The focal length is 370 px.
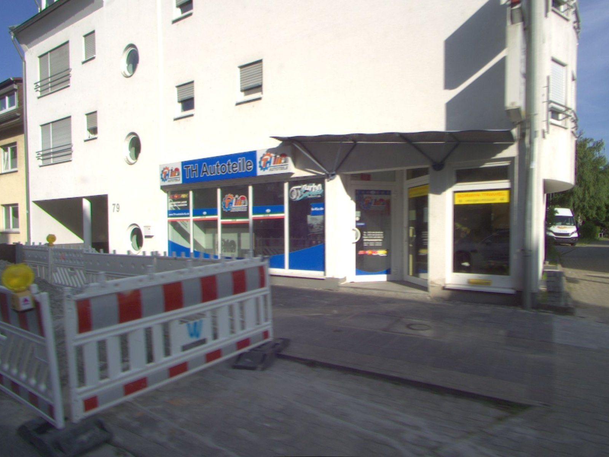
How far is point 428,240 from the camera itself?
28.9ft

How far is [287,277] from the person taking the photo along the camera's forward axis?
29.5 feet

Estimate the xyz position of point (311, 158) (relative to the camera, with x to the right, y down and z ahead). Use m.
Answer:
(0.16, -1.48, 8.27)

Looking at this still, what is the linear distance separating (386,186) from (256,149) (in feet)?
11.1

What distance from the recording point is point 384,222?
31.8 ft

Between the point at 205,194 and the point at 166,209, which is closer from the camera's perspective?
the point at 166,209

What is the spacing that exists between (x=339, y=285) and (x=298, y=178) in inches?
103

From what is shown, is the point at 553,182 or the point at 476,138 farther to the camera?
the point at 553,182

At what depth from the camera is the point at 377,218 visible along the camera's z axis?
33.1 feet

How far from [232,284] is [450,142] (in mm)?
4970

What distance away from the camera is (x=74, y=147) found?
47.3 feet

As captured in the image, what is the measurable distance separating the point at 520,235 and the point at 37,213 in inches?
726

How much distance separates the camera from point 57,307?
568 cm

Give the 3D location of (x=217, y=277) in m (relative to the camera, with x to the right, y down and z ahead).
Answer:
(-0.88, 0.48, 3.82)

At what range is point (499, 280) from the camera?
6.53 metres

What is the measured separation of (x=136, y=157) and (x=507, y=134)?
12.0 meters

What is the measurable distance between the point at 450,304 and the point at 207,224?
350 inches

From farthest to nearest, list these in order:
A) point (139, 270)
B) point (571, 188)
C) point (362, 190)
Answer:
point (571, 188) > point (362, 190) > point (139, 270)

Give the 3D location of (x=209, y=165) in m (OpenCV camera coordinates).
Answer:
(-2.56, -1.63, 10.17)

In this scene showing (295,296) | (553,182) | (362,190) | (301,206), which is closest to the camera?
(295,296)

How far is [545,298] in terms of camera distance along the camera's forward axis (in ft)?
22.5

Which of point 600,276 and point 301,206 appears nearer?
point 600,276

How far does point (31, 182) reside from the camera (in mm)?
16418
